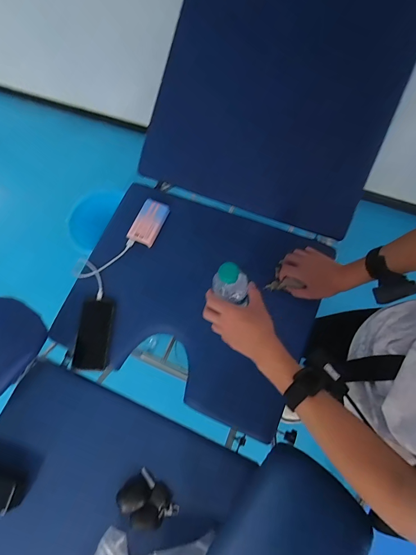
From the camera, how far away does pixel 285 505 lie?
1.716 ft

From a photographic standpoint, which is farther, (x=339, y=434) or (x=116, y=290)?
(x=116, y=290)

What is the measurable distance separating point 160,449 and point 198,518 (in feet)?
0.447

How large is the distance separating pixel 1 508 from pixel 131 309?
17.50 inches

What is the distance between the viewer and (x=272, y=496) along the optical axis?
1.744 ft

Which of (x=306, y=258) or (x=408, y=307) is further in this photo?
(x=306, y=258)

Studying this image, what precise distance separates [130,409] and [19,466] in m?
0.254

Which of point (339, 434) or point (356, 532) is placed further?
point (356, 532)

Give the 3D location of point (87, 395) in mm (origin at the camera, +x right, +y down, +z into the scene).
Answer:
(-250, 245, 672)

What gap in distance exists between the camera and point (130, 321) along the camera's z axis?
77.5 cm

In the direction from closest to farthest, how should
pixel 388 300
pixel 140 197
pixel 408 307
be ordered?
pixel 408 307 < pixel 388 300 < pixel 140 197

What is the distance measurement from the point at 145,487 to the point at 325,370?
16.77 inches

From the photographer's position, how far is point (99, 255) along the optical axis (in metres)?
0.790

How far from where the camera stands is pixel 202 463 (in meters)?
0.624

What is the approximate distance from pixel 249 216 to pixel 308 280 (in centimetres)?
23.3

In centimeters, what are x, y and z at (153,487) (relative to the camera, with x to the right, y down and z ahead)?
(-10.6, 40.6, 62.4)

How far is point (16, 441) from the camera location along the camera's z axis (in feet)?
2.202

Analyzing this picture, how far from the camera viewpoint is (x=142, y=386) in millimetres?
914

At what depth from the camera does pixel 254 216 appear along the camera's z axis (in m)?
0.803

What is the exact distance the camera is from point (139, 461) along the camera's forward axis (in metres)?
0.642

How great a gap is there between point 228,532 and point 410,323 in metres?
0.447

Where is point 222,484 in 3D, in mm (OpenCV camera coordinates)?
(27, 389, 607)

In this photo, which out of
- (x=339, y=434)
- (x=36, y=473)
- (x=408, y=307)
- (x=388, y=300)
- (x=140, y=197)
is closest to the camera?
(x=339, y=434)
